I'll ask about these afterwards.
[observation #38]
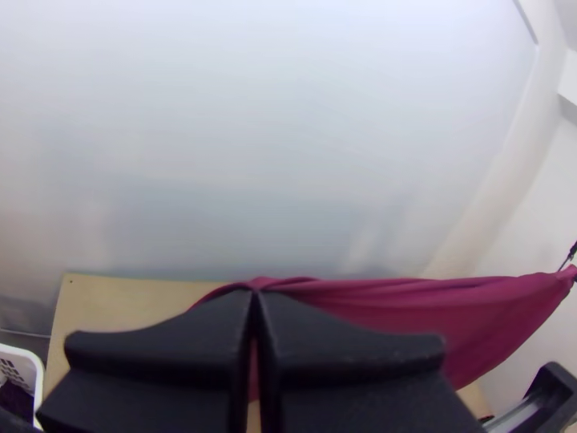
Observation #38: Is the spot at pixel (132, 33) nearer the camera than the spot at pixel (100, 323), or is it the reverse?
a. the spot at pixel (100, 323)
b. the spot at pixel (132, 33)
b
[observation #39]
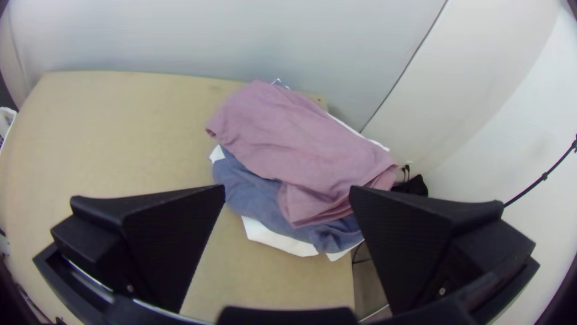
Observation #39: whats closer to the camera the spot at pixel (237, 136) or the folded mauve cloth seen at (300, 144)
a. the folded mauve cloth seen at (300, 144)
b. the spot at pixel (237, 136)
a
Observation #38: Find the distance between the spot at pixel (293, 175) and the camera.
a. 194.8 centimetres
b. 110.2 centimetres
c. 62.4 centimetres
c
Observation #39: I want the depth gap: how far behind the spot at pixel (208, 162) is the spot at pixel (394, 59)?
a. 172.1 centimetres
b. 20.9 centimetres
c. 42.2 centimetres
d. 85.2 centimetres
b
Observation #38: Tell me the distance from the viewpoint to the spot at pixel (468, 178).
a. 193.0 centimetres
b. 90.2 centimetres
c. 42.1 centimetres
b
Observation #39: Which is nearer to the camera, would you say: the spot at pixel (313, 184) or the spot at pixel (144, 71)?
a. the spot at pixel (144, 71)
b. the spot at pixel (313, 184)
b
